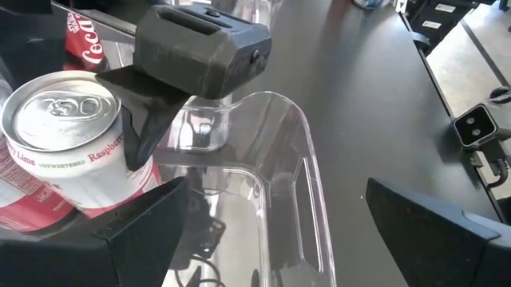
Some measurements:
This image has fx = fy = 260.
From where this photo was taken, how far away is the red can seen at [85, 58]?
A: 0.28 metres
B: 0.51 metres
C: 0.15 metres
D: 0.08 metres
A

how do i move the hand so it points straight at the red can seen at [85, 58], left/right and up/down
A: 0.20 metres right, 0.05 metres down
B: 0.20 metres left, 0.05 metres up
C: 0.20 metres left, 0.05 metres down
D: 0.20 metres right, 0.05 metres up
B

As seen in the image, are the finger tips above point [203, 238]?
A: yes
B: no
A

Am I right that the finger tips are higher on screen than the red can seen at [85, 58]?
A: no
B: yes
A

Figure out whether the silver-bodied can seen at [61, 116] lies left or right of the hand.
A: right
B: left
B

